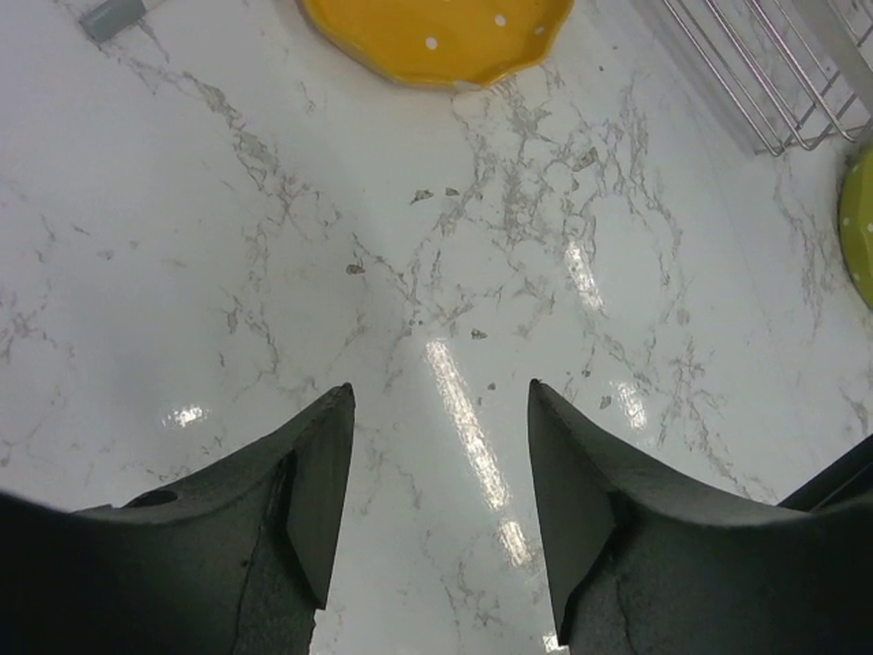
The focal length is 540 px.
In the picture, do the jaws of the gripper sit to the left or to the right of the orange plate @ <459, 44>? left
so is the dish rack @ <789, 60> more than 0.2 m from the fingertips in a straight line or what? Yes.
